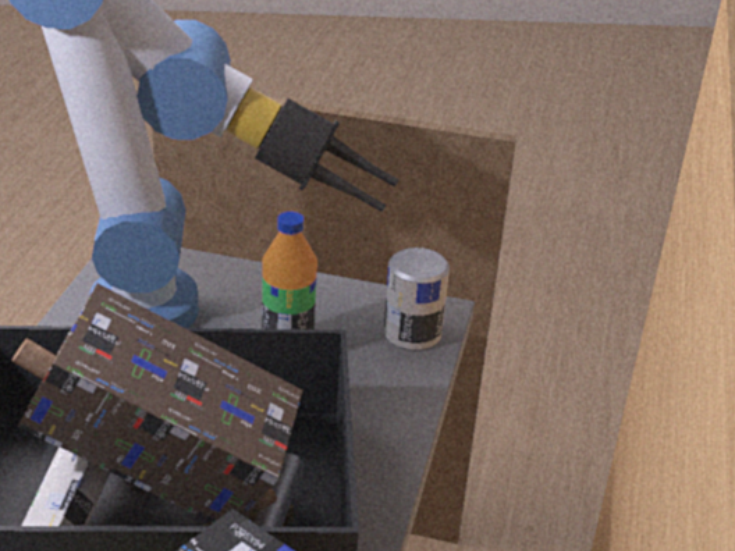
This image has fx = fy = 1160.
> From this vantage point, how far off is the can @ 415,298? Tell me briefly.
I'd say 1.41 metres.
> distance the spot at 112,434 and the box @ 164,409
Tell me briefly.
It comes to 0.06 metres.
> which is nearer, the spot at 167,199 or the box @ 164,409
Tell me briefly.
That's the box @ 164,409.
